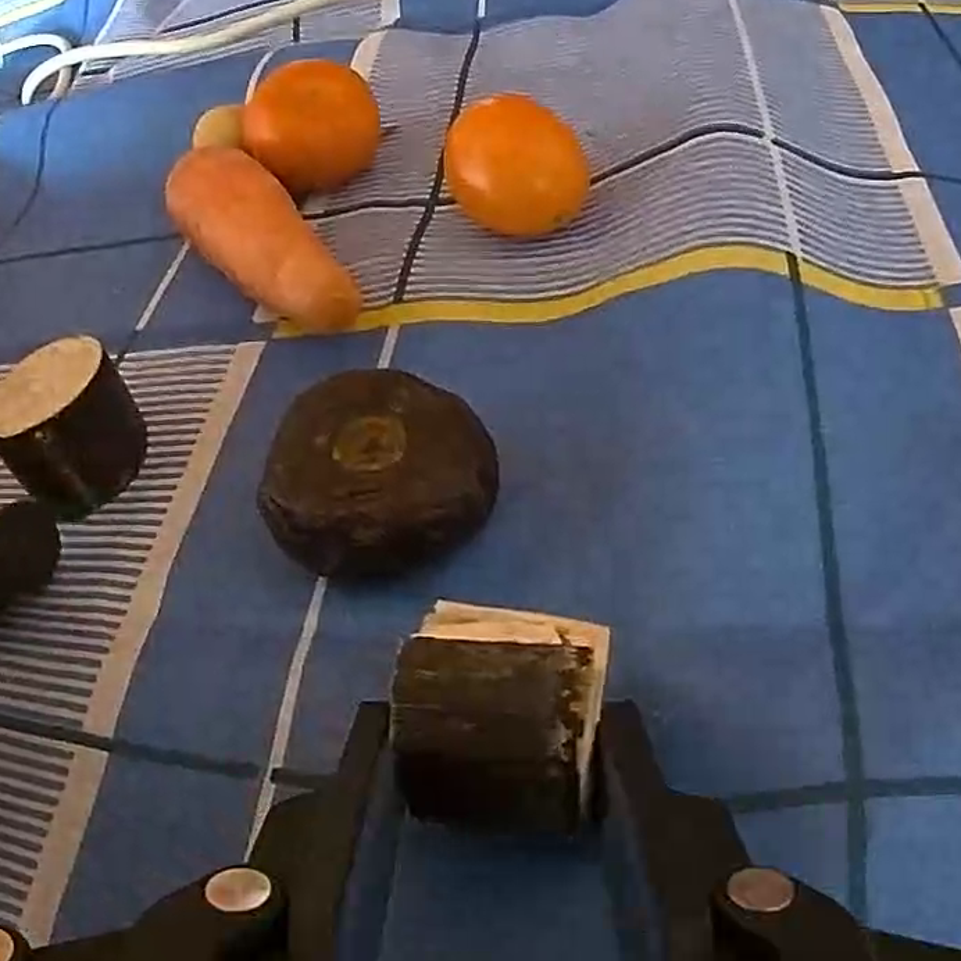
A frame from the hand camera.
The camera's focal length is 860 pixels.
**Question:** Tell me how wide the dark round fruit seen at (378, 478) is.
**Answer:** Looks like 42 millimeters.

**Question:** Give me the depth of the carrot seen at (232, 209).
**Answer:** I'd say 205 millimeters.

